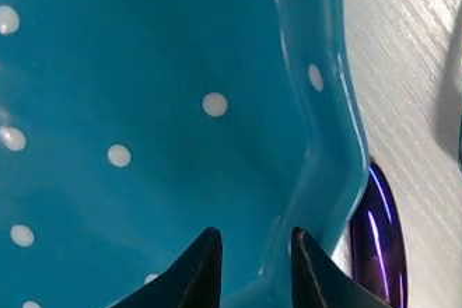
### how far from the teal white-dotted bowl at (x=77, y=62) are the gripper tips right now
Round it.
7cm

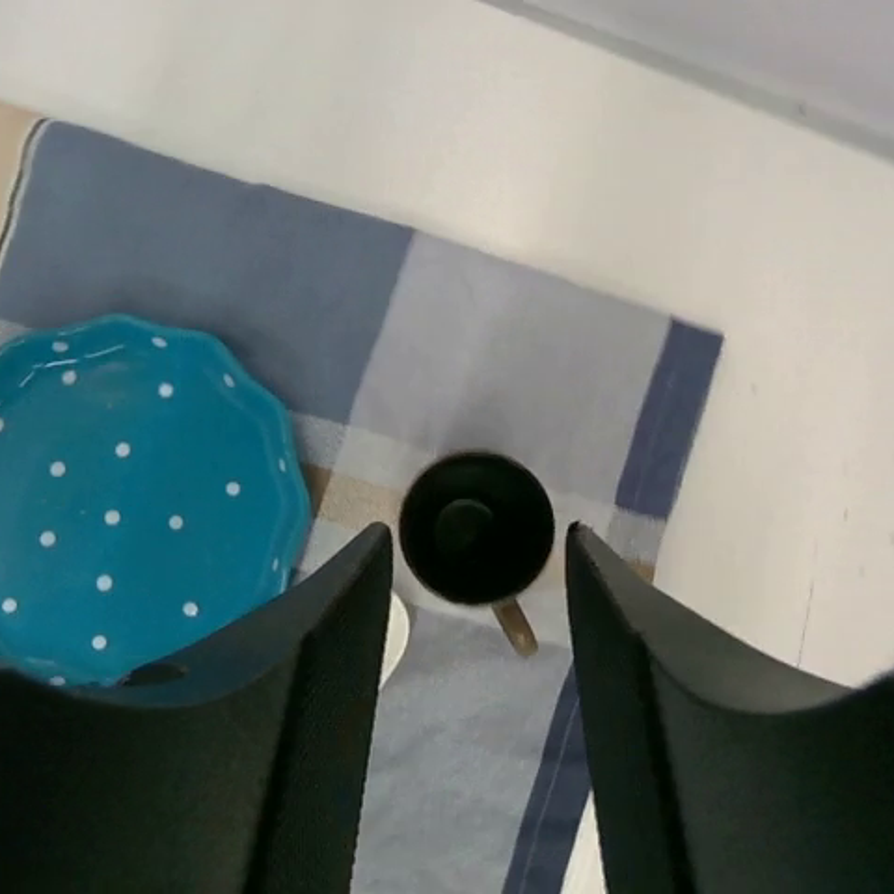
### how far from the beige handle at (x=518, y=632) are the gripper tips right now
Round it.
18cm

